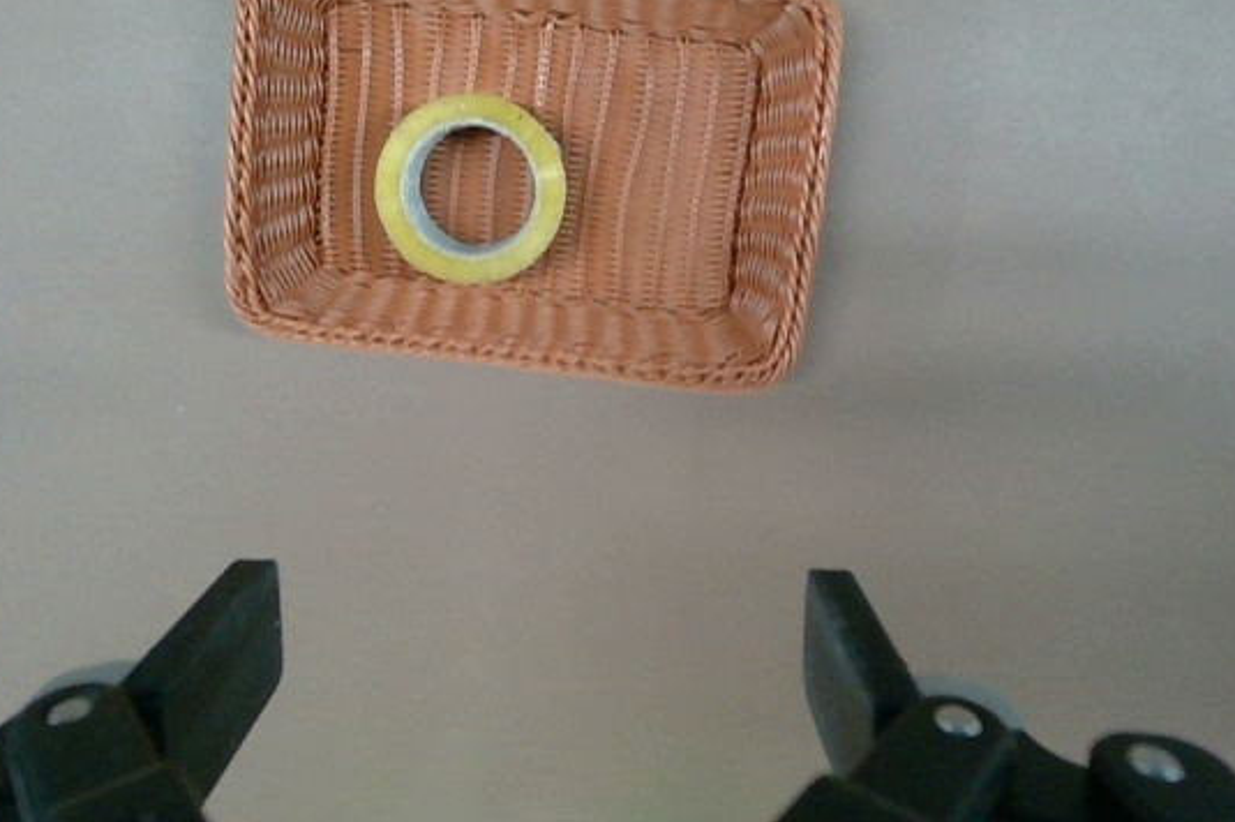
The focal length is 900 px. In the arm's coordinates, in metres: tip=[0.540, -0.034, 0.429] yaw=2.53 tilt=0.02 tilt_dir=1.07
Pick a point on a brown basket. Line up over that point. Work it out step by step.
Brown basket: at (682, 75)
Where the gripper would land: (584, 302)
Error right in the image ~ 0.065 m
Error up in the image ~ 0.144 m
Image right, in the arm's axes = (cos(yaw), sin(yaw)) = (cos(2.53), sin(2.53)) = (-0.819, 0.574)
Image up, in the arm's axes = (-sin(yaw), cos(yaw)) = (-0.574, -0.819)
Move = error right * image right + error up * image up = 0.065 * (-0.819, 0.574) + 0.144 * (-0.574, -0.819) = (-0.136, -0.081) m
New position = tip + move = (0.540, -0.034) + (-0.136, -0.081) = (0.404, -0.115) m
Length of the move = sqrt((-0.136)**2 + (-0.081)**2) = 0.158 m
Already lined up (within 0.02 m)? 0.158 >= 0.02, so no
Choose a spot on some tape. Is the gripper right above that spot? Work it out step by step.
Tape: at (467, 264)
Where the gripper would land: (584, 302)
Error right in the image ~ -0.068 m
Error up in the image ~ 0.031 m
Image right, in the arm's axes = (cos(yaw), sin(yaw)) = (cos(2.53), sin(2.53)) = (-0.819, 0.574)
Image up, in the arm's axes = (-sin(yaw), cos(yaw)) = (-0.574, -0.819)
Move = error right * image right + error up * image up = -0.068 * (-0.819, 0.574) + 0.031 * (-0.574, -0.819) = (0.038, -0.064) m
New position = tip + move = (0.540, -0.034) + (0.038, -0.064) = (0.578, -0.098) m
Length of the move = sqrt(0.038**2 + (-0.064)**2) = 0.074 m
Lined up (within 0.02 m)? 0.074 >= 0.02, so no
